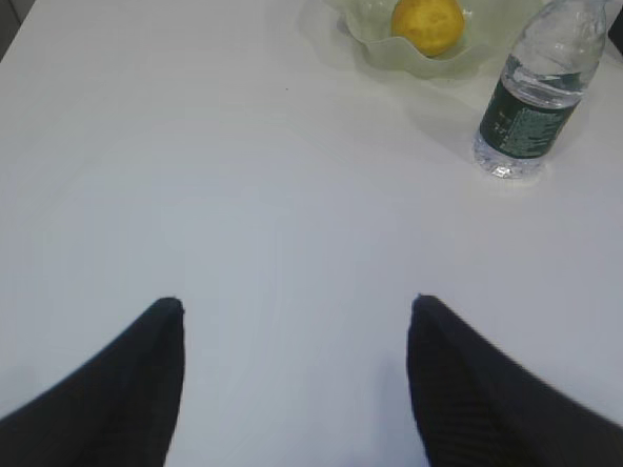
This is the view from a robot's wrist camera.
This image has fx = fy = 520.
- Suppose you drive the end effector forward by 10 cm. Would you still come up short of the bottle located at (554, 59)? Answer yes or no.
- yes
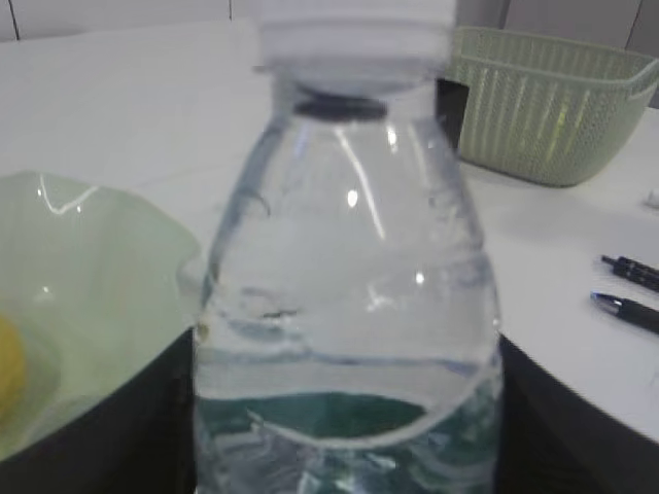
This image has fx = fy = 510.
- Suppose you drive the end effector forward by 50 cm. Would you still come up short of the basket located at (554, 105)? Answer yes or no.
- no
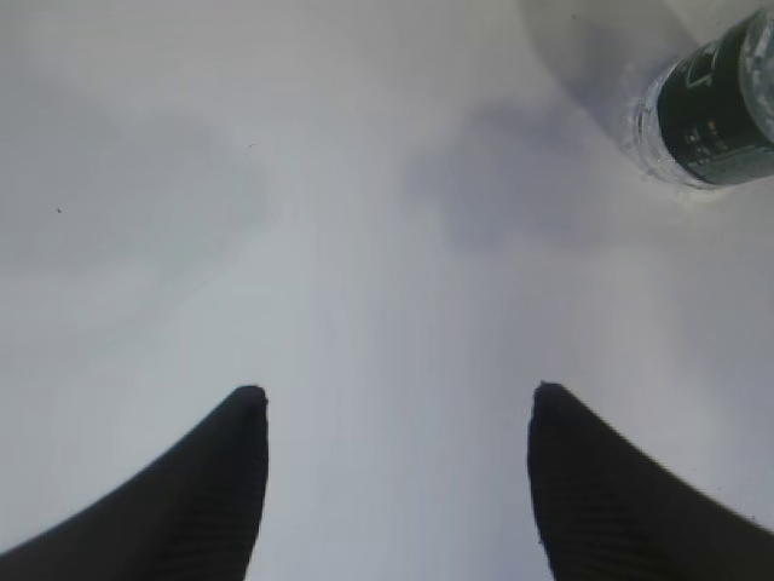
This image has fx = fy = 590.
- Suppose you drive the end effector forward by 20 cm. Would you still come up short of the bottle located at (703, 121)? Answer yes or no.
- no
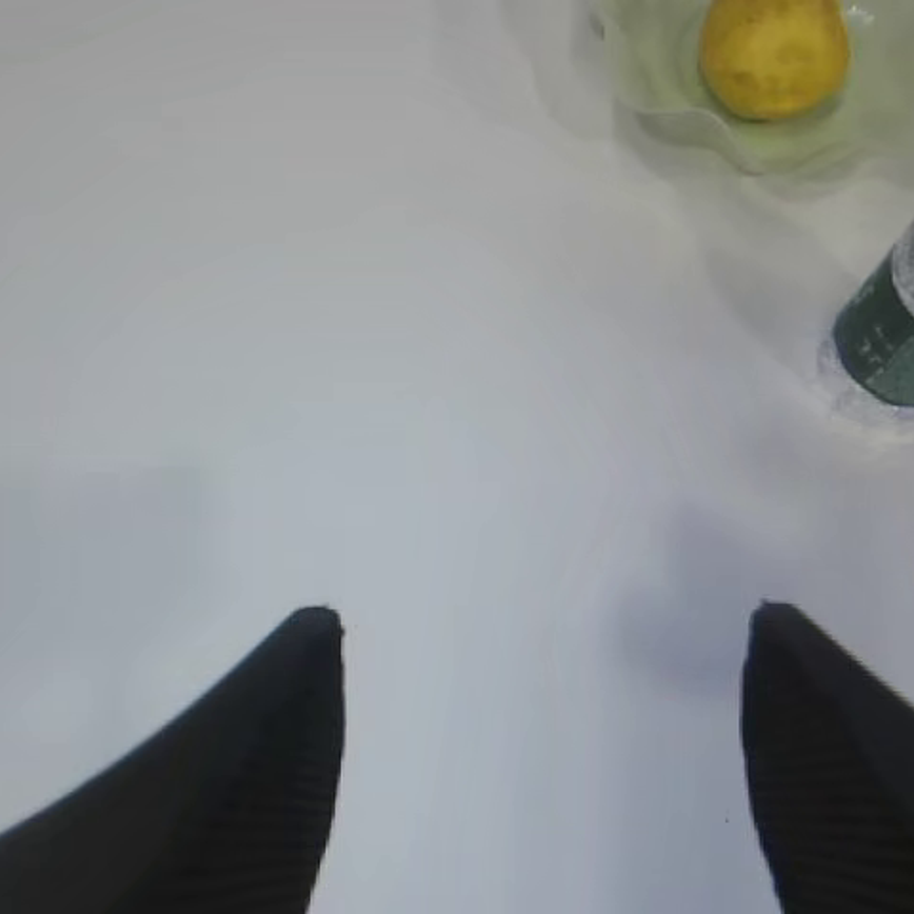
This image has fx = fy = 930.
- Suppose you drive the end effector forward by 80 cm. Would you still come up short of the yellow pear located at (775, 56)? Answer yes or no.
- no
